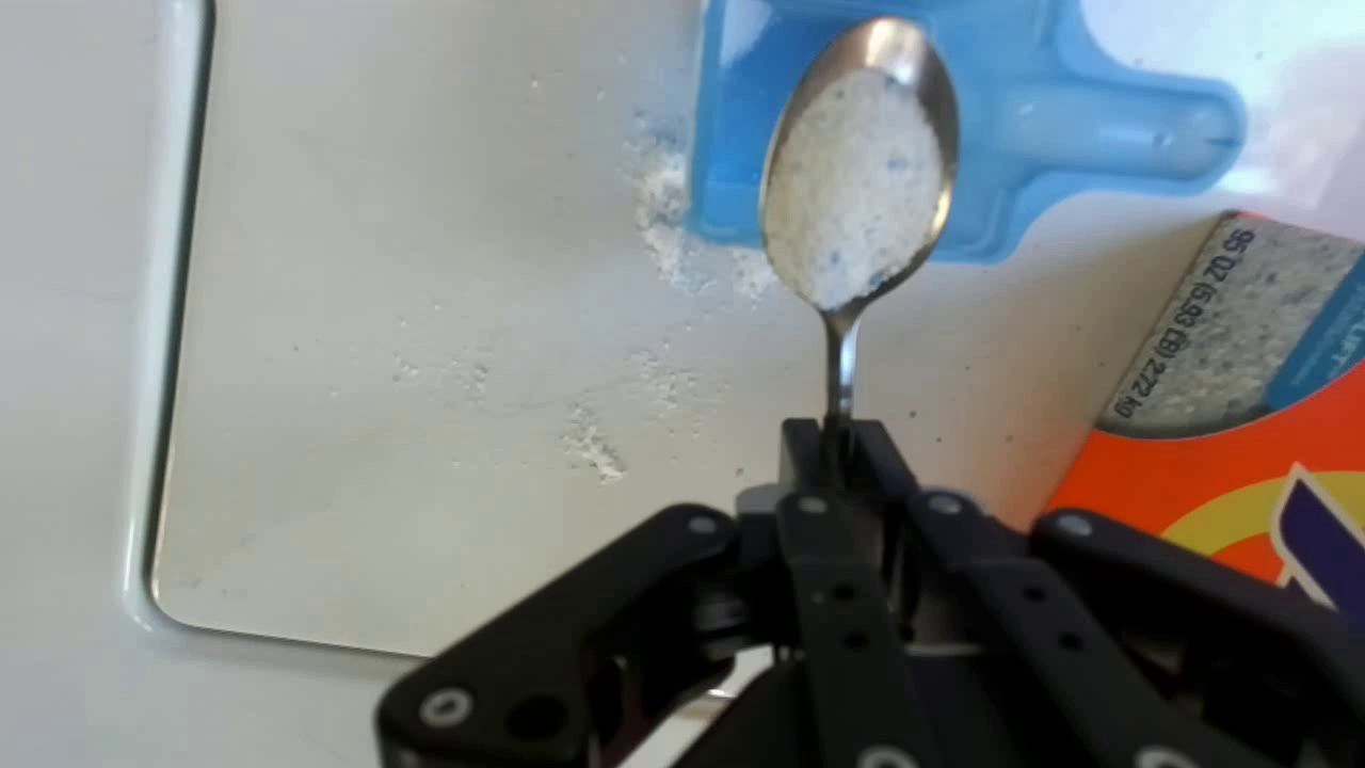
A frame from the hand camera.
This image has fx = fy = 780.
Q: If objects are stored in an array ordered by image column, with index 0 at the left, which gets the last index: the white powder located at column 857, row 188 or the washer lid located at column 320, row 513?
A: the white powder
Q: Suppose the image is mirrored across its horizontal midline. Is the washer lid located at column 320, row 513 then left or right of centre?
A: left
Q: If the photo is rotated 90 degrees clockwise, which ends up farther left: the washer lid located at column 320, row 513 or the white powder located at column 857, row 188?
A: the washer lid
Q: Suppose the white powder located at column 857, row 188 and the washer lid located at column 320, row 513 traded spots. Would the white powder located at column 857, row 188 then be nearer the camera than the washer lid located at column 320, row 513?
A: no
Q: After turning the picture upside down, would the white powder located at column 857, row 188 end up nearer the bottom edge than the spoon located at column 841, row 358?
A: yes
